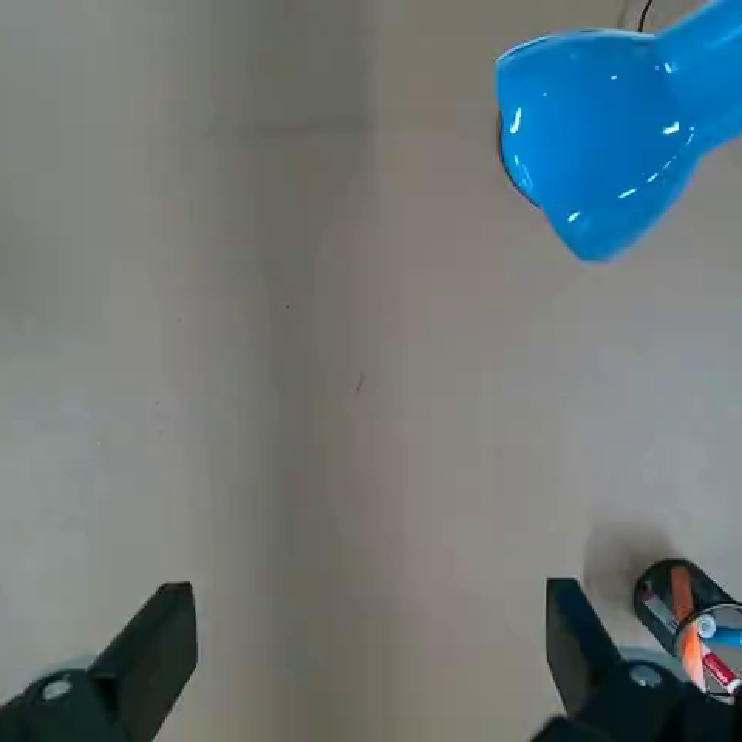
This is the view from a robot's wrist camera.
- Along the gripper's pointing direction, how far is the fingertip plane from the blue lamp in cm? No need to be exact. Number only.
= 10
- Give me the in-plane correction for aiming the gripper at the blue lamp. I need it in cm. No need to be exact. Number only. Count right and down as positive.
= (9, -15)
